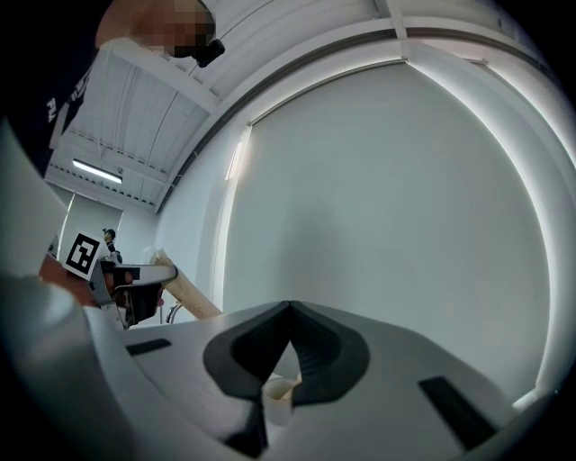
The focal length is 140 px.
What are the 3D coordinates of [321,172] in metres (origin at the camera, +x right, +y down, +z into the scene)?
(0.136, -0.267, 0.564)

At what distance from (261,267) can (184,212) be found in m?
1.04

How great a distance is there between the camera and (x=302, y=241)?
522 mm

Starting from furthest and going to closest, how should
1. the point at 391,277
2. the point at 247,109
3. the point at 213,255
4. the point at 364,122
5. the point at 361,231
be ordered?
the point at 247,109 > the point at 213,255 > the point at 364,122 > the point at 361,231 > the point at 391,277

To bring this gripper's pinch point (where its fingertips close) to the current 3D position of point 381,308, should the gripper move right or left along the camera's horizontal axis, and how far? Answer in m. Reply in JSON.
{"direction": "right", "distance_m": 0.271}

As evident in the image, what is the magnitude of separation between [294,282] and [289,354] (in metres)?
0.28

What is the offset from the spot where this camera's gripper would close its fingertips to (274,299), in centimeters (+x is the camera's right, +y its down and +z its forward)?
(-6.1, 21.6, 40.8)

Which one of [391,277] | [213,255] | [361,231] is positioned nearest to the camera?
[391,277]

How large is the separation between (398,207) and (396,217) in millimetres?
35

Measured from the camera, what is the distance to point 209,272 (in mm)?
667

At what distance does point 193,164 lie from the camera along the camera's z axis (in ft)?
4.97

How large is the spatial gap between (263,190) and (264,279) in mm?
474

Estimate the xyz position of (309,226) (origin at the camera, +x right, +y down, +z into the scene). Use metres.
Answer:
(0.071, -0.025, 0.526)

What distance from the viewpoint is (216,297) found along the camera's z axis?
25.96 inches

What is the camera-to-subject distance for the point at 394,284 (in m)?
0.33

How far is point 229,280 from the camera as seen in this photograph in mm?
678

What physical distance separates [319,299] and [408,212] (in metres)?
0.41

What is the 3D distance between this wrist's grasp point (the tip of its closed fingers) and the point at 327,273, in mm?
368

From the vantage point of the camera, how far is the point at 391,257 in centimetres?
35.0

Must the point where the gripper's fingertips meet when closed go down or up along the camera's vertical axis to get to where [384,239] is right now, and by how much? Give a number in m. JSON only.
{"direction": "up", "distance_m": 0.031}

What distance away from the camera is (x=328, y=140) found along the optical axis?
1.953ft

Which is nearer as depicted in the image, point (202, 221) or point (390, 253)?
point (390, 253)

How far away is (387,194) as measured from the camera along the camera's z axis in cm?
40.0

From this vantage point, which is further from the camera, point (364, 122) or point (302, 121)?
point (302, 121)

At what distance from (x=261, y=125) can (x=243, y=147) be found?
271 millimetres

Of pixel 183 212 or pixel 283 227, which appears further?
pixel 183 212

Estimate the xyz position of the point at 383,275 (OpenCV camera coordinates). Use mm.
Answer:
(276, 129, 349)
